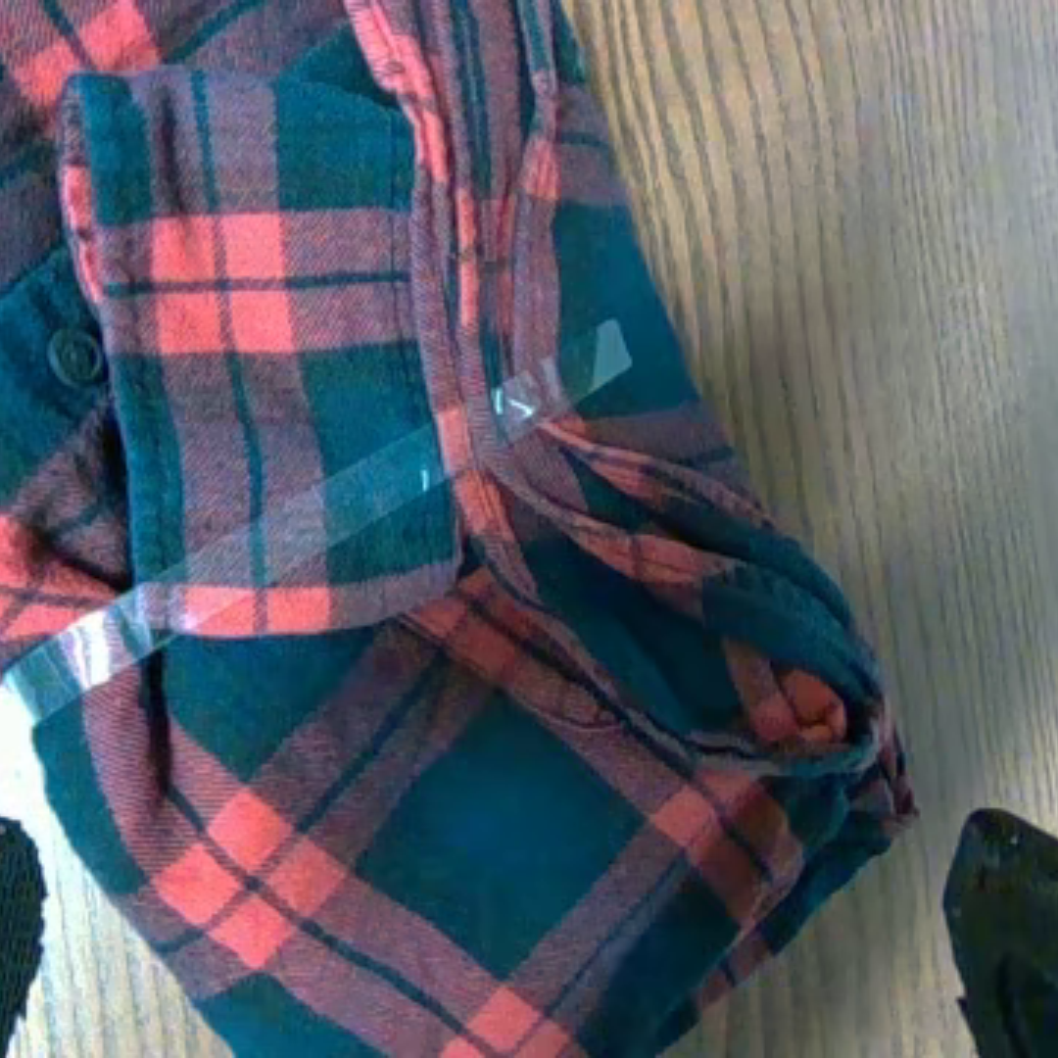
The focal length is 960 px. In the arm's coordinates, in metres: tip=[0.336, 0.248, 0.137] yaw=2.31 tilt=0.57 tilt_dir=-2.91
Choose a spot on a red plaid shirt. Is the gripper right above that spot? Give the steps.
Red plaid shirt: at (354, 501)
Where the gripper would land: (322, 718)
Offset right in the image ~ 0.005 m
Offset up in the image ~ 0.043 m
Image right, in the arm's axes = (cos(yaw), sin(yaw)) = (cos(2.31), sin(2.31)) = (-0.674, 0.739)
Image up, in the arm's axes = (-sin(yaw), cos(yaw)) = (-0.739, -0.674)
Move = offset right * image right + offset up * image up = 0.005 * (-0.674, 0.739) + 0.043 * (-0.739, -0.674) = (-0.035, -0.025) m
Target = tip + move = (0.336, 0.248) + (-0.035, -0.025) = (0.301, 0.223) m
Length of the move = sqrt((-0.035)**2 + (-0.025)**2) = 0.043 m
Lined up (within 0.02 m)? 0.043 >= 0.02, so no
